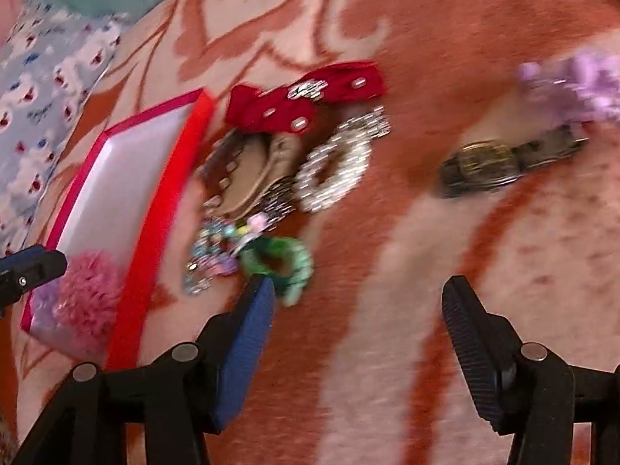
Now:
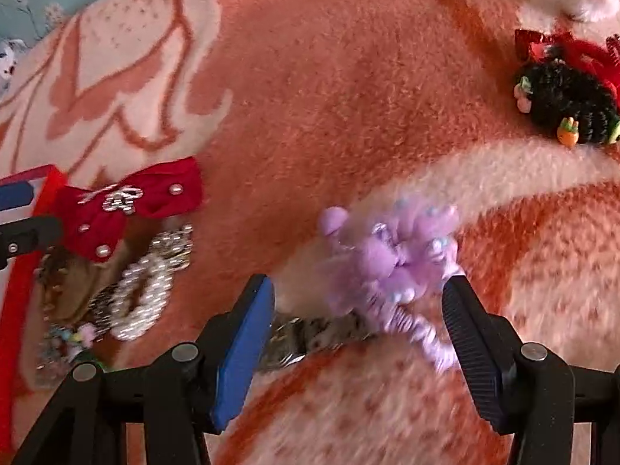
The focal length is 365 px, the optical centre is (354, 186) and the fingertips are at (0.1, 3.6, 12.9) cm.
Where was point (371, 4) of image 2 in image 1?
out of view
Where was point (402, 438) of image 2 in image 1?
out of view
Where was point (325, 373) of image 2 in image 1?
[543, 185]
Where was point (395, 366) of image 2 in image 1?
[601, 168]
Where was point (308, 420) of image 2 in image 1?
[542, 220]
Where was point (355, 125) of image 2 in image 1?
[516, 24]
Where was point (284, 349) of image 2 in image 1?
[506, 168]
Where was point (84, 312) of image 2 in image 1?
[254, 204]
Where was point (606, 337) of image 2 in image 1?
out of view
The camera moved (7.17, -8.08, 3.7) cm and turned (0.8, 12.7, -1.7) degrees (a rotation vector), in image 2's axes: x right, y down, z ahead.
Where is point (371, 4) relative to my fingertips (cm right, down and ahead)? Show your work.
Same point in image 1: out of view, so can't triangulate
Depth: about 30.2 cm
Right of the camera: about 1.5 cm
Down from the camera: about -16.6 cm
From the fingertips = (right, down, depth) - fingertips = (1.5, -16.6, 30.2) - (0.1, 3.6, 12.9) = (1.4, -20.2, 17.3) cm
Would closing now pinch that exact spot? no
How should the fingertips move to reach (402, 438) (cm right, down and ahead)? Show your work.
Same point in image 1: out of view, so can't triangulate
Depth: about 11.9 cm
Right of the camera: about 1.9 cm
Down from the camera: about 10.0 cm
From the fingertips = (right, down, depth) - fingertips = (1.9, 10.0, 11.9) - (0.1, 3.6, 12.9) = (1.8, 6.4, -1.0) cm
Would closing now pinch that exact spot? no
